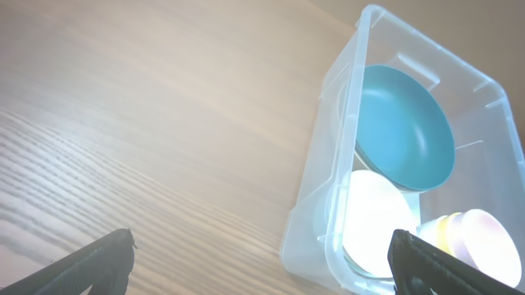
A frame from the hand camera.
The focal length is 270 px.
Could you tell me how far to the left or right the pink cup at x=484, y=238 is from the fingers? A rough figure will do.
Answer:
0.23 m to the right
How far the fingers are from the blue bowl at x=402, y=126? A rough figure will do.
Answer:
0.43 m
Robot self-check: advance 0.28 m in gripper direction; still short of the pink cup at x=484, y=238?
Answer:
Nope
